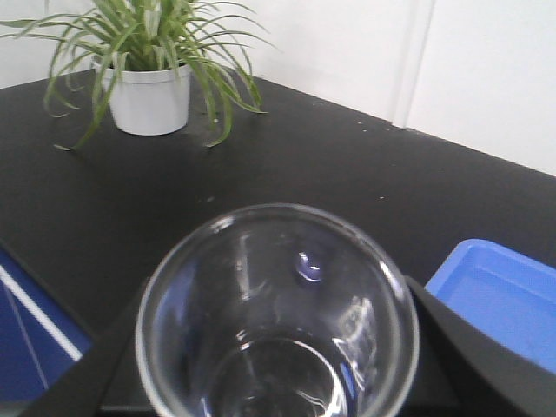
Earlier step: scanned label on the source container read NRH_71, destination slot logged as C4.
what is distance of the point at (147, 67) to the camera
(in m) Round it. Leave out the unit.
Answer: 0.77
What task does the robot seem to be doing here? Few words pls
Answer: Unclear, maybe moving toward the blue tray
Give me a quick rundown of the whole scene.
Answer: A black surface runs across the view, with a spider-like plant in a white pot at the back left and a blue tray-like item at the right. A dark, shiny round part with an orange rim fills the bottom centre, close to the camera. The background behind the surface is plain white.
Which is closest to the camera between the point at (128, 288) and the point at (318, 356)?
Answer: point at (318, 356)
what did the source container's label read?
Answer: NRH_71
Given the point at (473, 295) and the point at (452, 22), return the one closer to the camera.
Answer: point at (473, 295)
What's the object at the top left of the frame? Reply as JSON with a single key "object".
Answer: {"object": "potted plant"}
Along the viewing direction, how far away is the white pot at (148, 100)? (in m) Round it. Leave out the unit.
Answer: 0.79
